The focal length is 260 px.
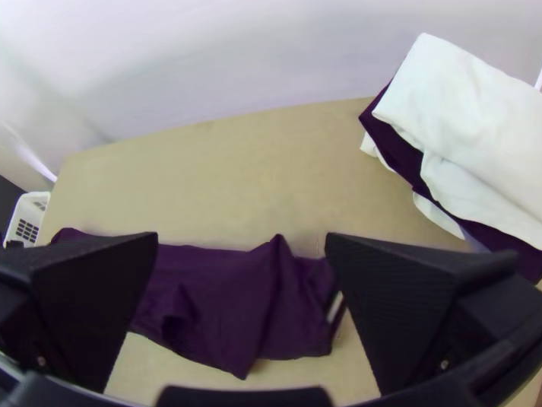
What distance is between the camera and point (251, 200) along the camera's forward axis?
410 millimetres

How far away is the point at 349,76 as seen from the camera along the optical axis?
0.471 m

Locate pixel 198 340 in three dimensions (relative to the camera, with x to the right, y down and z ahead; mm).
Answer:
(-95, 192, 316)

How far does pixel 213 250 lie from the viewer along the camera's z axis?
15.17 inches

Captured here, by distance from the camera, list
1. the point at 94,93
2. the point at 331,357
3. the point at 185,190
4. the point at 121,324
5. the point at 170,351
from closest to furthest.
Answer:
the point at 121,324 < the point at 331,357 < the point at 170,351 < the point at 185,190 < the point at 94,93

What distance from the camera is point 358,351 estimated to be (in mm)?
277

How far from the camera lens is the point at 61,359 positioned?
4.0 centimetres

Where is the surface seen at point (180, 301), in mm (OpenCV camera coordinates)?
(-123, 142, 335)

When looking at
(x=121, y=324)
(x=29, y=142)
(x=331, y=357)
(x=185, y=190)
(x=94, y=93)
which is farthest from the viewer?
(x=29, y=142)

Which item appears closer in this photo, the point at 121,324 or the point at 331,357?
the point at 121,324

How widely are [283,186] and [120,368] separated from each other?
1.445 ft

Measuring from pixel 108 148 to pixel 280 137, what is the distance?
0.494m

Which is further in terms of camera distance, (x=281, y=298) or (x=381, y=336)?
(x=281, y=298)

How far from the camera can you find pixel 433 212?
0.304 meters

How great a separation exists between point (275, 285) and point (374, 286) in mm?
252

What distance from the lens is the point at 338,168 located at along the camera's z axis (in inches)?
15.17

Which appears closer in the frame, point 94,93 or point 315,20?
point 315,20

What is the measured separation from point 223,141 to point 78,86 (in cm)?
45.1

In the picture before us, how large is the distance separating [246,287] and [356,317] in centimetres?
25.5

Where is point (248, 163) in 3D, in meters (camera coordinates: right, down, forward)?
(-0.039, -0.068, 0.440)

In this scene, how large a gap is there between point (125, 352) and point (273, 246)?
0.333 metres

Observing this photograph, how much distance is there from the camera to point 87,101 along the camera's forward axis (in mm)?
548

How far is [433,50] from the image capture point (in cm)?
23.7
